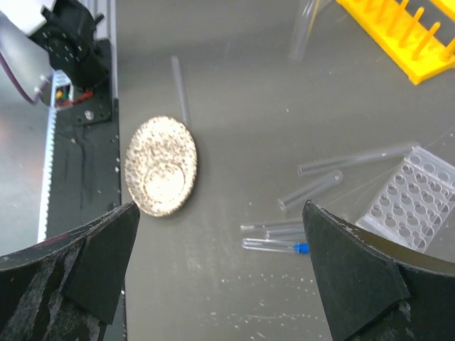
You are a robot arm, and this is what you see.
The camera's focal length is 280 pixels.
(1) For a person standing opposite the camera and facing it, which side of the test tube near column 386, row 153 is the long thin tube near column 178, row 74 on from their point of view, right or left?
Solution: right
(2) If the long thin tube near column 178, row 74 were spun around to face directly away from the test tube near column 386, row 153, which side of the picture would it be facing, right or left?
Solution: left
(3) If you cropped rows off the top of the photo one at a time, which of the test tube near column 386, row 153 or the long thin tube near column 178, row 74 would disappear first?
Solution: the long thin tube
